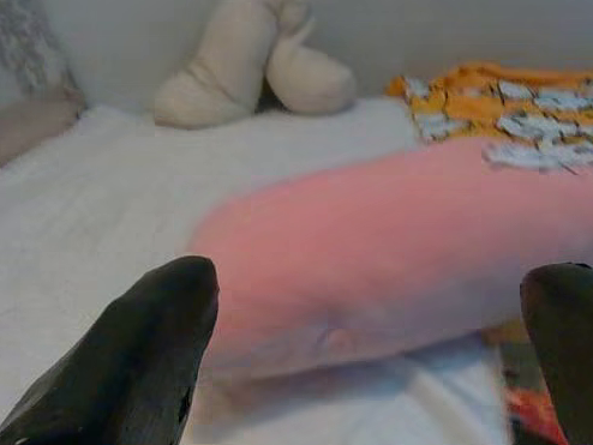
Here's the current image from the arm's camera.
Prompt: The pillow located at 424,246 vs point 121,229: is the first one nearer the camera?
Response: yes

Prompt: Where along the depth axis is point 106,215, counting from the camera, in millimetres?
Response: Somewhere near 735mm.

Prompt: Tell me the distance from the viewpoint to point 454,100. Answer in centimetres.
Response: Maybe 106.1cm.

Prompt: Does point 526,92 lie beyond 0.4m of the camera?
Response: yes

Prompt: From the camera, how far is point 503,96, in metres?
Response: Maybe 1.074m.

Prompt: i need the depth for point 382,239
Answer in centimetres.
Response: Estimated at 35.0cm.

